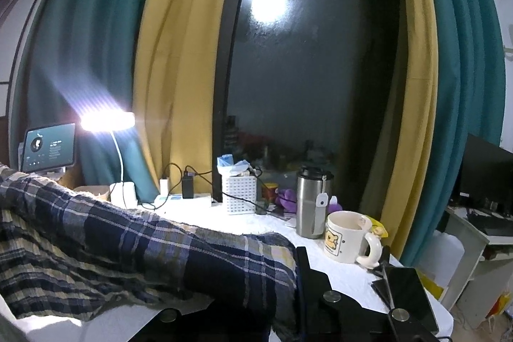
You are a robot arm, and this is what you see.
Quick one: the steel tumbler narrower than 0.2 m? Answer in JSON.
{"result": true}
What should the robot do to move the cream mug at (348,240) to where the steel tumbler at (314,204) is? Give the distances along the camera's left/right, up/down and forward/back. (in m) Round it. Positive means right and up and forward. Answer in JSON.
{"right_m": -0.06, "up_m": 0.07, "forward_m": 0.07}
